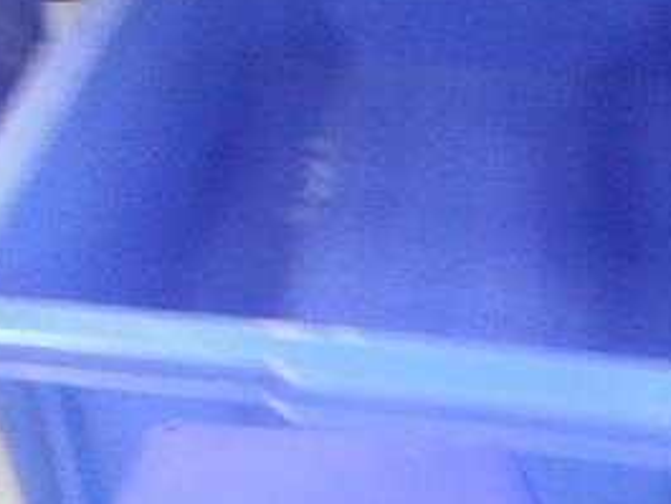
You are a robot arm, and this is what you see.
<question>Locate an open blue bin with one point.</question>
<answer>527,386</answer>
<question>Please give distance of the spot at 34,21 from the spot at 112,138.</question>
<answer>0.356 metres</answer>
